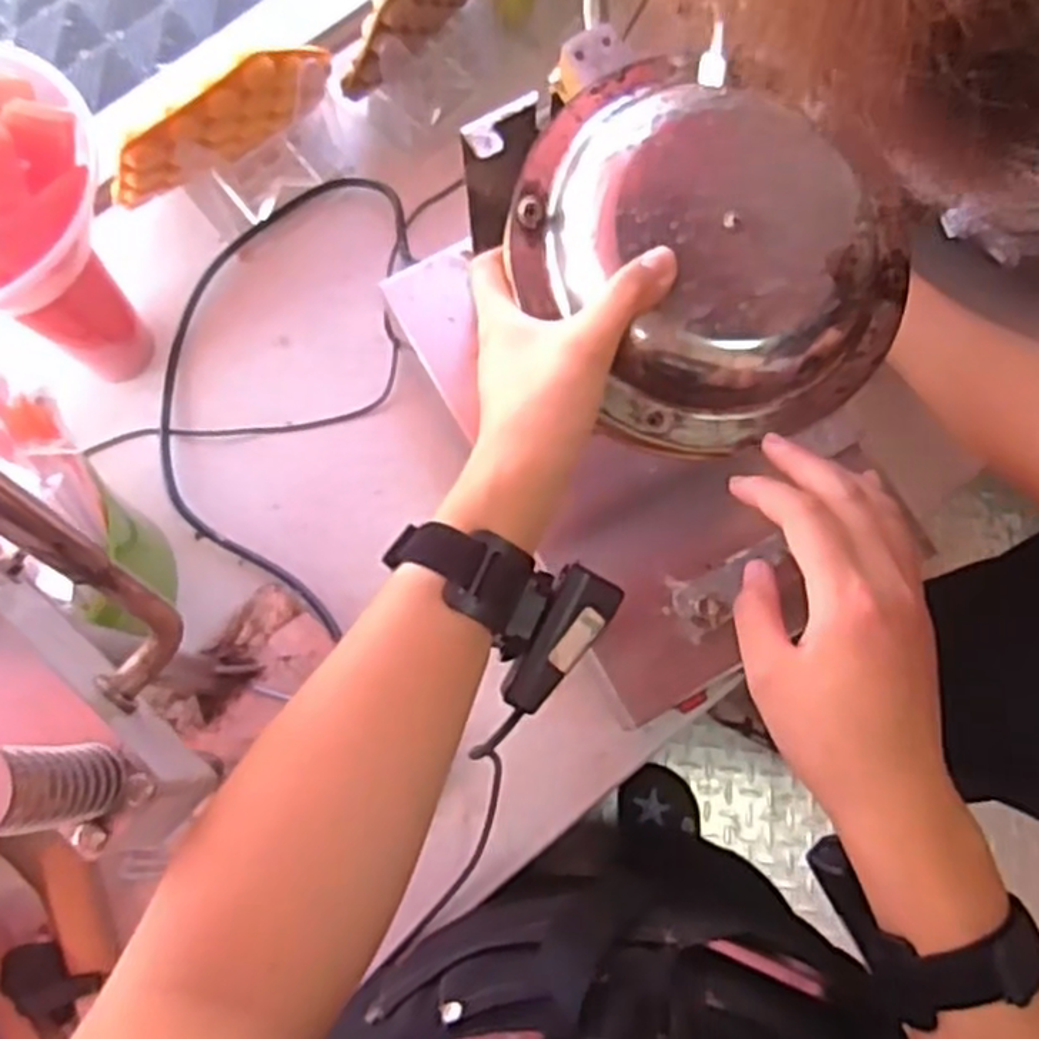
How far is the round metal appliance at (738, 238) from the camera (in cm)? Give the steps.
Endpoints: (505, 256), (910, 256)
Actual size ≈ 19.1 cm
Size in pixels = 910 - 505 = 405 px
Focal length ≈ 950 px
Distance = focal length · actual size / size in pixels = 950 · 19.1 / 405 = 44.8 cm
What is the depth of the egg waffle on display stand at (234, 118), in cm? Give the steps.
Endpoints: (111, 194), (326, 50)
Actual size ≈ 17.7 cm
Size in pixels = √((326 - 111)² + (194 - 50)²) = 259 px
Distance = focal length · actual size / size in pixels = 950 · 17.7 / 259 = 64.9 cm
